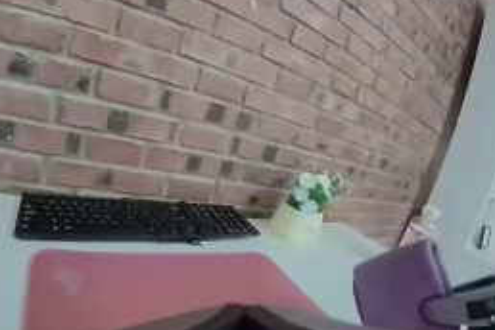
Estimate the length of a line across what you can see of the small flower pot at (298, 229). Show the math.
Physical span ≈ 11.3 cm
Opposite edges: (270, 220), (317, 231)
Span in the image = √((317 − 270)² + (231 − 220)²) = 48 px
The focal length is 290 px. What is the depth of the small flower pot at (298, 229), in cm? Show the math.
Distance from the camera = focal length × physical span / span in the image = 290 × 11.3 / 48 = 68.3 cm
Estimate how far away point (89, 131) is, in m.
0.493
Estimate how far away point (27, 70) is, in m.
0.405
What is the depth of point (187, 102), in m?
0.574
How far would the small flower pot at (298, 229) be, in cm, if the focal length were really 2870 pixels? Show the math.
Distance from the camera = focal length × physical span / span in the image = 2870 × 11.3 / 48 = 675.6 cm
